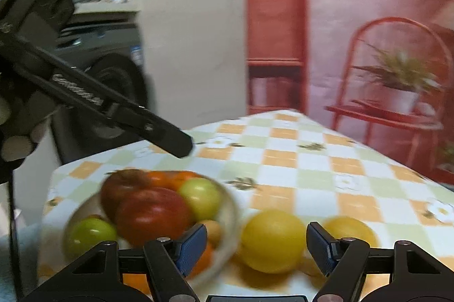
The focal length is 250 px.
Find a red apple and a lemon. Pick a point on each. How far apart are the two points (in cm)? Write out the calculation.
Red apple: pixel (151, 213), depth ~ 18.8 cm
Lemon: pixel (272, 239), depth ~ 18.9 cm
Difference in the image plane ~ 9.9 cm
Depth difference = 18.9 - 18.8 = 0.1 cm
Straight-line distance = sqrt(difference in the image plane**2 + depth difference**2) = sqrt(9.9**2 + 0.1**2) = 9.9 cm
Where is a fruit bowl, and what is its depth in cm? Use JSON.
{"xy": [228, 216], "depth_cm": 24.6}
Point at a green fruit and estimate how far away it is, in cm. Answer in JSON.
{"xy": [91, 231], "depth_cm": 18.4}
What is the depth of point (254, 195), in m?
0.316
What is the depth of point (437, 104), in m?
0.700
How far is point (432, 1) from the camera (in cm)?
53.1
